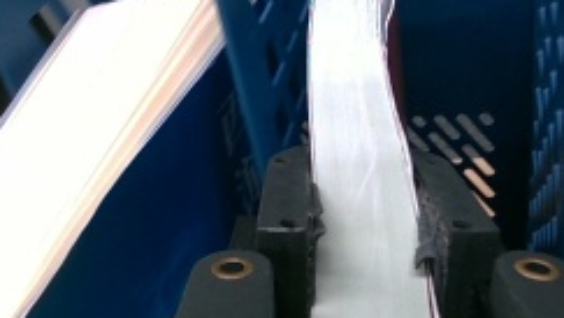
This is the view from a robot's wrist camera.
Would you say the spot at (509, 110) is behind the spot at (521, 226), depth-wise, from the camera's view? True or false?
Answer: false
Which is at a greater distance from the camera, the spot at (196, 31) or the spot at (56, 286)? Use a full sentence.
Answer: Out of the spot at (196, 31) and the spot at (56, 286), the one further from the camera is the spot at (196, 31).
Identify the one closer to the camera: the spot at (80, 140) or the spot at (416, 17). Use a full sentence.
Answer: Of the two, the spot at (80, 140) and the spot at (416, 17), the one nearest the camera is the spot at (80, 140).
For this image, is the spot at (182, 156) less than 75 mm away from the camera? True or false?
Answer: false
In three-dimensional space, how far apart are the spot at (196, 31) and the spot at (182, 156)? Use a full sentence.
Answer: A string stretched from the spot at (196, 31) to the spot at (182, 156) would measure 41 mm.
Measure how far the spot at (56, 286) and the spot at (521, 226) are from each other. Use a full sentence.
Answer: The spot at (521, 226) lies at a distance from the spot at (56, 286) of about 263 mm.
